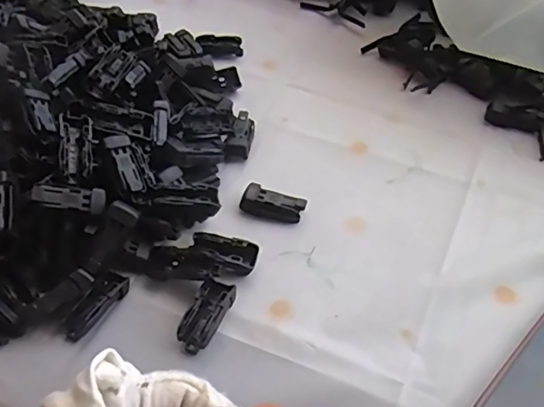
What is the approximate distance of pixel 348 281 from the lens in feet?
1.22

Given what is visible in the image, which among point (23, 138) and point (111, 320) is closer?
point (111, 320)

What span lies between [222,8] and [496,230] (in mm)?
386

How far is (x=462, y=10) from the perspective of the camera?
1.632 ft

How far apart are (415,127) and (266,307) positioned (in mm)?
229

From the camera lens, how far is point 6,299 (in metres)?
0.33

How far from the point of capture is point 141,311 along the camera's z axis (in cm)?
34.9

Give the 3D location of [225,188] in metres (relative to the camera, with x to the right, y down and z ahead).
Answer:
(-0.036, -0.012, 0.428)

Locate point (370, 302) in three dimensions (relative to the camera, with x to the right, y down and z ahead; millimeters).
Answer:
(66, 66, 361)

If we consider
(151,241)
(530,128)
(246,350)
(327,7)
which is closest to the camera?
(246,350)

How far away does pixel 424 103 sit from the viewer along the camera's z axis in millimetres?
509

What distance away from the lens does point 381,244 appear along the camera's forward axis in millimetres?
394

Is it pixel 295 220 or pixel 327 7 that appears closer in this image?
pixel 295 220

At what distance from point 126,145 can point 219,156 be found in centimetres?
7.2

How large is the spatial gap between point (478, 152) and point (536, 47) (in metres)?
0.10

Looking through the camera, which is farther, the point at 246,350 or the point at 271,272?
the point at 271,272

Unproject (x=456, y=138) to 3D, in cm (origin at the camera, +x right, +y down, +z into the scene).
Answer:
(16.1, -5.6, 47.3)

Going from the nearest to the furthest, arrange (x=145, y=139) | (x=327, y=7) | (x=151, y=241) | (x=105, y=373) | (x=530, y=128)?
(x=105, y=373)
(x=151, y=241)
(x=145, y=139)
(x=530, y=128)
(x=327, y=7)

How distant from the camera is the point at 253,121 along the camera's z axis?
47.3cm

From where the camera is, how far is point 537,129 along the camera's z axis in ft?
1.56

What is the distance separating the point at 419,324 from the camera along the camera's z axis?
34.8 centimetres

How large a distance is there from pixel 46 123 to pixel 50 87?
0.04 metres

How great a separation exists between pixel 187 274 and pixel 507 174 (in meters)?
0.27
